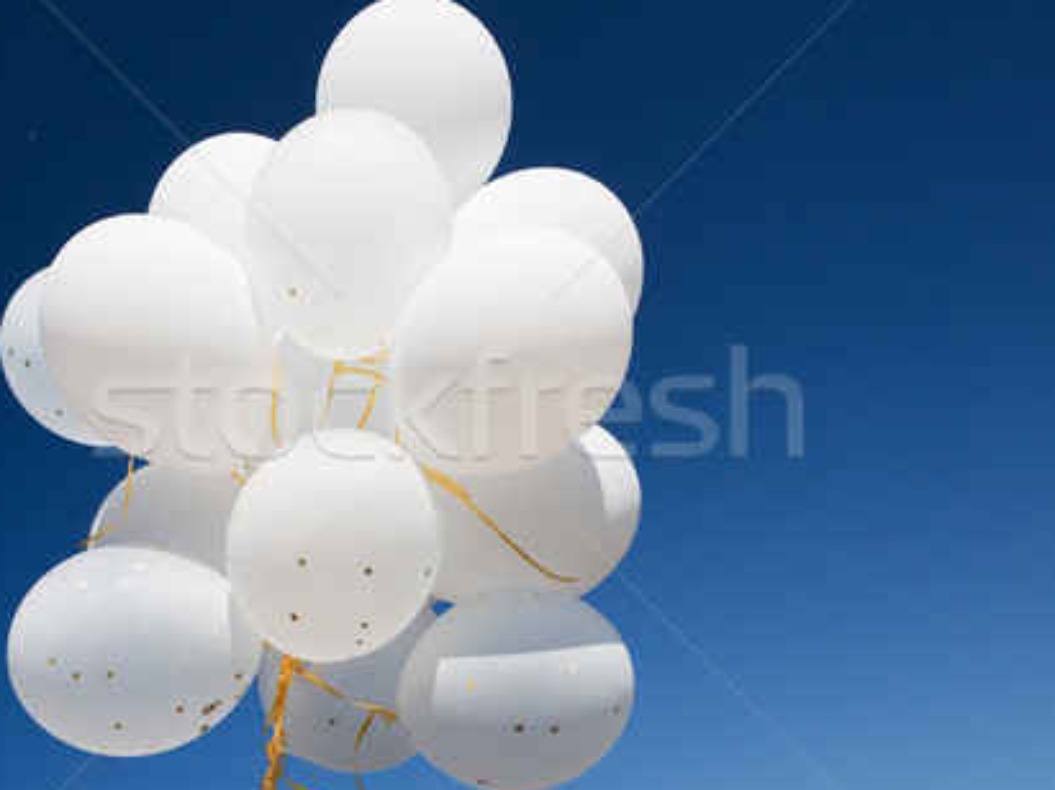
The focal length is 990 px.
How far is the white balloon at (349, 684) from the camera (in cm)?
178.4
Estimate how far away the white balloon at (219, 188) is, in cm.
173.4
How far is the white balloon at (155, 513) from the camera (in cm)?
166.4
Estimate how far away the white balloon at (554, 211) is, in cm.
171.3
